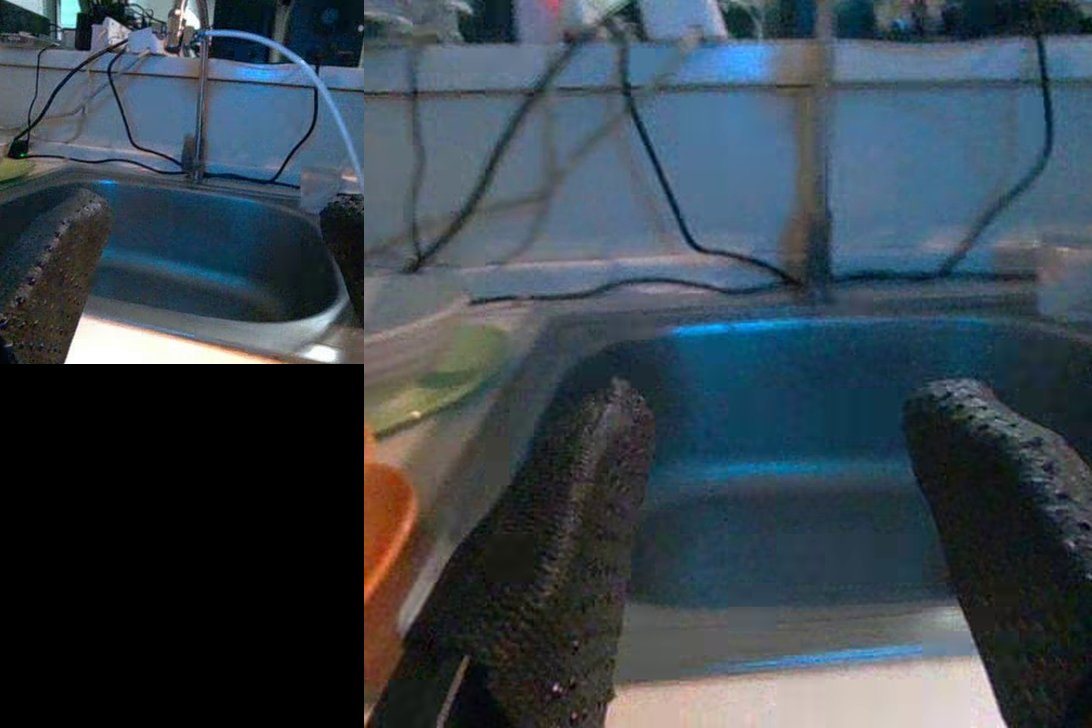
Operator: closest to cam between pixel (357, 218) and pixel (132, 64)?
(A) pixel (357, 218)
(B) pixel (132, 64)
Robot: A
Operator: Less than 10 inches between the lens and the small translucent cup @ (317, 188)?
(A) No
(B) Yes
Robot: A
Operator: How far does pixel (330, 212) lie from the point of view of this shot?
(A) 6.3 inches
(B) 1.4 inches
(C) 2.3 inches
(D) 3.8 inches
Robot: D
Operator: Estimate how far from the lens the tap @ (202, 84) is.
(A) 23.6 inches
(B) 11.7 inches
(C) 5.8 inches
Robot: A
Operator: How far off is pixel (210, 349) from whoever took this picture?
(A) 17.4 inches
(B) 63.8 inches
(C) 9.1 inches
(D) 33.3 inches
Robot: C
